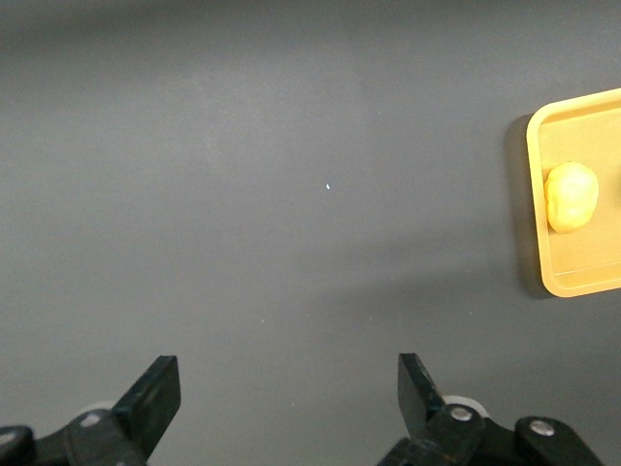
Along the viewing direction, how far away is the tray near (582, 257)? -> 53.5 centimetres
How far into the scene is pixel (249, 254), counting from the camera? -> 54.7 centimetres
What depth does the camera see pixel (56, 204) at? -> 53.9 centimetres
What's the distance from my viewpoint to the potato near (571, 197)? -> 47.4 centimetres
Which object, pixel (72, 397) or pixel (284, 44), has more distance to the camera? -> Pixel (72, 397)
